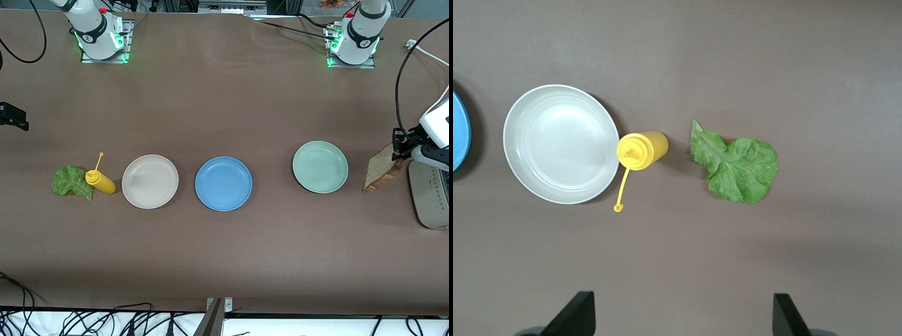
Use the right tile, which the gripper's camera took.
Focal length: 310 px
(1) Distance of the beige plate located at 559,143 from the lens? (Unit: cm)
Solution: Roughly 52.0 cm
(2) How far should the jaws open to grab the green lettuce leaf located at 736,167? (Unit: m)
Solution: Roughly 0.100 m
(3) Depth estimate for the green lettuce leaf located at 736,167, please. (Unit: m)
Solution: Roughly 0.515 m
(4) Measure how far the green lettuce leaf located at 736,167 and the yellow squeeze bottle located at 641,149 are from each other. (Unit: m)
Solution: Roughly 0.193 m
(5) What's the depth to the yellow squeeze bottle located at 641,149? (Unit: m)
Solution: Roughly 0.374 m
